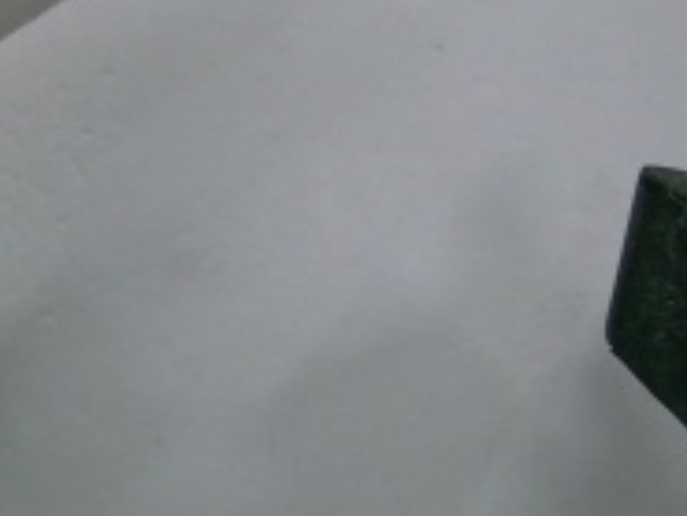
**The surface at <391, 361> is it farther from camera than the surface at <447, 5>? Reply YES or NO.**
NO.

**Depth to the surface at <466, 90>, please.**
5.6 inches.

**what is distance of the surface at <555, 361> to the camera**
4.9 inches.

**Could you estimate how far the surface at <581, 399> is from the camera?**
4.9 inches.

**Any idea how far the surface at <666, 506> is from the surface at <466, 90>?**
2.7 inches.

